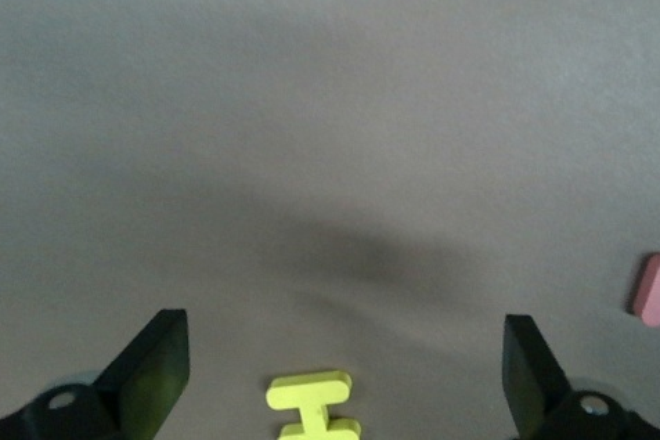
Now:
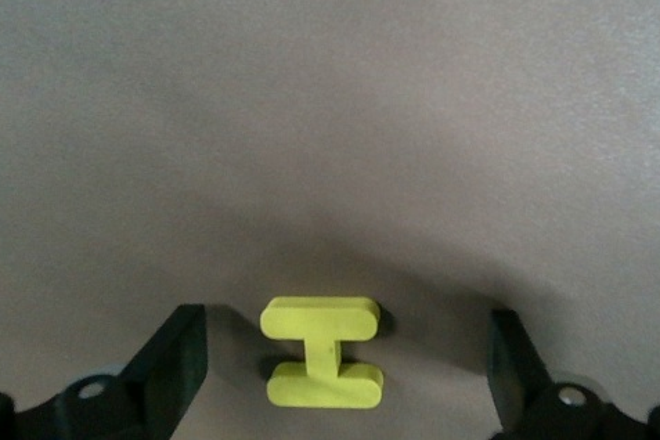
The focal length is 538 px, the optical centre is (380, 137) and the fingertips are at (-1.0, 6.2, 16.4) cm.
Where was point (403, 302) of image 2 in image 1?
[368, 373]
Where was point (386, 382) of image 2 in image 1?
[363, 430]
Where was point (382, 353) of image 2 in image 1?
[357, 408]
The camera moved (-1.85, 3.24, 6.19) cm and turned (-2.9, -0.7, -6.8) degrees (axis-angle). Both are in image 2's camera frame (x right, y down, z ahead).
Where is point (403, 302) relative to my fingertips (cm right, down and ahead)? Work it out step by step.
In image 1: (368, 373)
Lens distortion: small
With the camera's turn undone = (368, 373) rotated by (2.9, 0.7, 6.8) degrees = (349, 339)
Shift in x = 349 − 403 = -54 px
Pixels from centre = 349 − 380 = -31 px
Depth = (focal length × move right − pixels from centre × move ahead) / shift = (538 × (-1.85) − (-31) × 6.19) / (-54) = (-995.3 − (-191.89)) / (-54) = -803.41 / (-54) = 14.9 cm
Right of the camera = (x − centre x) × depth / focal length = (403 − 380) × 14.9 / 538 = 0.6 cm
Down from the camera = (y − centre y) × depth / focal length = (302 − 137) × 14.9 / 538 = 4.6 cm
Offset = (right, down, depth) − fingertips = (0.6, 4.6, 14.9) − (-1.0, 6.2, 16.4) = (1.6, -1.6, -1.5) cm
Would the fingertips close on that exact spot? maybe
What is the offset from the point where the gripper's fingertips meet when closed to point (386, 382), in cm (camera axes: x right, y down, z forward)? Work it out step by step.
In image 1: (363, 430)
Lens distortion: small
With the camera's turn undone = (363, 430) rotated by (2.9, 0.7, 6.8) degrees = (338, 392)
Shift in x = 338 − 386 = -48 px
Pixels from centre = 338 − 380 = -42 px
Depth = (focal length × move right − pixels from centre × move ahead) / shift = (538 × (-1.85) − (-42) × 6.19) / (-48) = (-995.3 − (-259.98)) / (-48) = -735.32 / (-48) = 15.3 cm
Right of the camera = (x − centre x) × depth / focal length = (386 − 380) × 15.3 / 538 = 0.2 cm
Down from the camera = (y − centre y) × depth / focal length = (382 − 137) × 15.3 / 538 = 7.0 cm
Offset = (right, down, depth) − fingertips = (0.2, 7.0, 15.3) − (-1.0, 6.2, 16.4) = (1.2, 0.8, -1.1) cm
Would the fingertips close on that exact spot? yes
